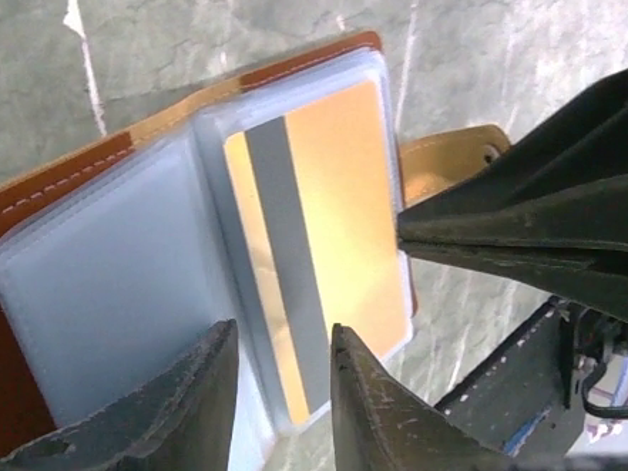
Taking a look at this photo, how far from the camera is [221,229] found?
0.146 meters

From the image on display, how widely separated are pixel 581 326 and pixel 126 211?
0.331 m

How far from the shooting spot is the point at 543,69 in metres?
0.297

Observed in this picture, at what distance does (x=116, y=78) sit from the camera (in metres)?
0.135

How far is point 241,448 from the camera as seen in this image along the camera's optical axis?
158 millimetres

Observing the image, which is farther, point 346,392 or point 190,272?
point 190,272

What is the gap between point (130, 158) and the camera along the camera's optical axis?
13.0cm

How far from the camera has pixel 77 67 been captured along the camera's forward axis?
128 millimetres

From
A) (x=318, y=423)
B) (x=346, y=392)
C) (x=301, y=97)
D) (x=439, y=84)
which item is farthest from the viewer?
(x=439, y=84)

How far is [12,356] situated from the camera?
0.121 metres

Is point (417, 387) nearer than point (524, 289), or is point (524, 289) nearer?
point (417, 387)

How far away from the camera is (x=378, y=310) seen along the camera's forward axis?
191mm

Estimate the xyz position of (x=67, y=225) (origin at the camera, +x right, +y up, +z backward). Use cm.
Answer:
(-4.7, 0.2, -11.7)

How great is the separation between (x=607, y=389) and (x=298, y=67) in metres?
0.415

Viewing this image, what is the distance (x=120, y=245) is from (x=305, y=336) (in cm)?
6.2

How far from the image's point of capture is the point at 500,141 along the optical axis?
195 mm

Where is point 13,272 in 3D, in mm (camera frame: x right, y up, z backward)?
(-55, -7, -111)

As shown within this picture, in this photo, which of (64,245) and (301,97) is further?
(301,97)

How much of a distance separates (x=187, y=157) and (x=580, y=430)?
40.0 centimetres

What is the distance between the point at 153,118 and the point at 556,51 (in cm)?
23.4

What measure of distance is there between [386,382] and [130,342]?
0.058 m

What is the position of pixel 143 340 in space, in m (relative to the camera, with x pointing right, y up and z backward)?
(-0.037, -0.023, -0.131)

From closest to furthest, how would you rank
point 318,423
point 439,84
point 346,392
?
point 346,392
point 318,423
point 439,84
